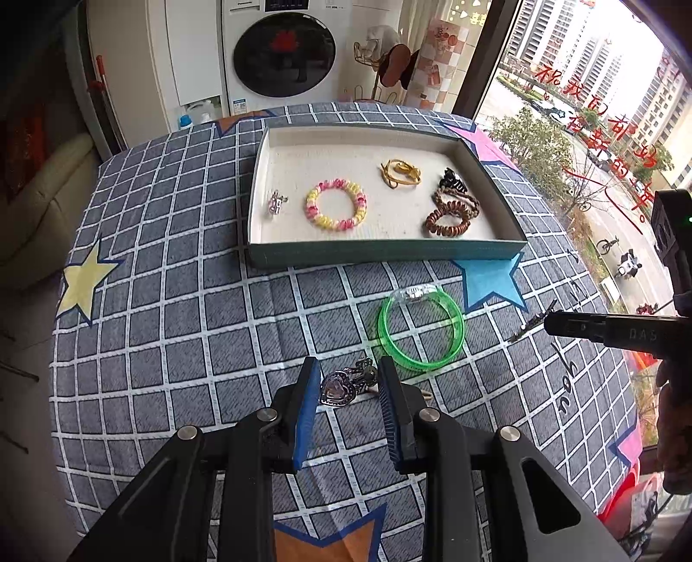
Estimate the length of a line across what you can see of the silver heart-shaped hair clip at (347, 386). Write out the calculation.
Real size ≈ 1.6 cm
Edges: (340, 370), (354, 399)
Size in the image = √((354 − 340)² + (399 − 370)²) = 32 px
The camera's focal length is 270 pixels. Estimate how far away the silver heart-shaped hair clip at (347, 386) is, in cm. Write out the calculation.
Depth = focal length × real size / size in the image = 270 × 1.6 / 32 = 13.5 cm
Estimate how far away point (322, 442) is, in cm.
17.3
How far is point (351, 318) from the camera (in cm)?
22.2
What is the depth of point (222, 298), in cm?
21.5
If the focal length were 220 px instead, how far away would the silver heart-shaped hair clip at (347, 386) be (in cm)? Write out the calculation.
Depth = focal length × real size / size in the image = 220 × 1.6 / 32 = 11.0 cm
